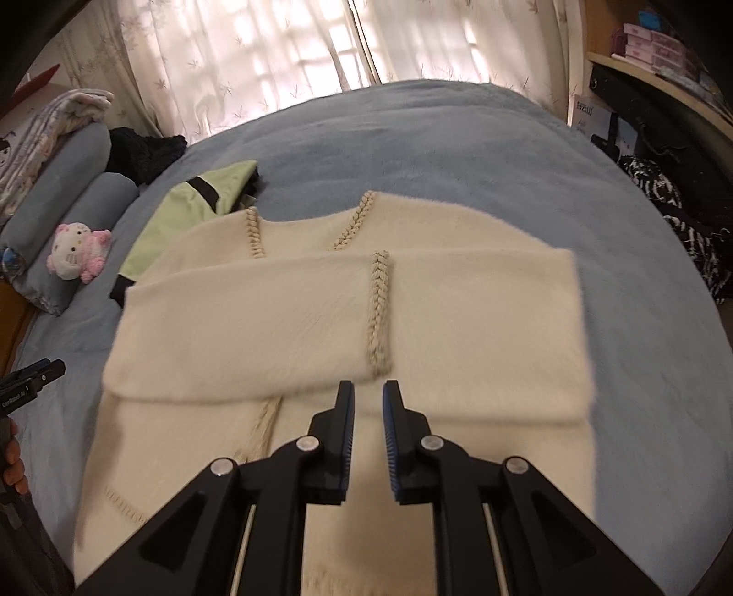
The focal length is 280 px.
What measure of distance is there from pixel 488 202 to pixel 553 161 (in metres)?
0.218

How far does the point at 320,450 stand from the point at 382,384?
13.9 cm

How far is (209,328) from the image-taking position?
27.3 cm

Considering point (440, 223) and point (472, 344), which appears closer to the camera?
point (472, 344)

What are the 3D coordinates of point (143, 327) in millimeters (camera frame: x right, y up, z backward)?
(-306, -16, -295)

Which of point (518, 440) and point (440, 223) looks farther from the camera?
point (440, 223)

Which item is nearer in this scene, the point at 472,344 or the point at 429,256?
the point at 472,344

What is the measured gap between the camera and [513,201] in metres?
0.316

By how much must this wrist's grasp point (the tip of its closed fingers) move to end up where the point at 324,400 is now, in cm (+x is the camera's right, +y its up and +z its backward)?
(-3.5, -3.0, -8.4)

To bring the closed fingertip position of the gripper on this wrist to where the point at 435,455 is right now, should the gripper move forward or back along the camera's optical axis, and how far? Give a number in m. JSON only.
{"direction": "back", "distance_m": 0.058}

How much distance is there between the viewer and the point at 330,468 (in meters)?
0.072

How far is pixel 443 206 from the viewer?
1.037 ft

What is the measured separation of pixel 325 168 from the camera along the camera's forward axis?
0.450 metres

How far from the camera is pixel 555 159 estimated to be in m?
0.366

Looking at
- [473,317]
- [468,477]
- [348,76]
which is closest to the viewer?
[468,477]

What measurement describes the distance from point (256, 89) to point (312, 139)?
2.379ft

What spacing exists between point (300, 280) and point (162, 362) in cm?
19.2

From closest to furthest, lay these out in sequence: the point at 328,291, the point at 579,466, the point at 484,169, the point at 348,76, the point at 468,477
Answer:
the point at 468,477
the point at 579,466
the point at 328,291
the point at 484,169
the point at 348,76

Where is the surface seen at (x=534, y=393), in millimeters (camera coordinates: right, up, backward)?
(126, -59, -179)

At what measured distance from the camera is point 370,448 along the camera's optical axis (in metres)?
0.185

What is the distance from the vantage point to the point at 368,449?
7.27 inches

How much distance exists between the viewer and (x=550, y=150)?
1.269ft

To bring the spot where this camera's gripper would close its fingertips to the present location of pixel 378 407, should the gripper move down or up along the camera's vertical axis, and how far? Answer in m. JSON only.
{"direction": "down", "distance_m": 0.032}

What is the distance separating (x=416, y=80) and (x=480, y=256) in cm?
94.0

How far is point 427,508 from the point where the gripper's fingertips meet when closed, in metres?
0.103

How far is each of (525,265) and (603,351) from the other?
118 mm

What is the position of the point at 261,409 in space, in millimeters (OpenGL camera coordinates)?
(-88, -78, -215)
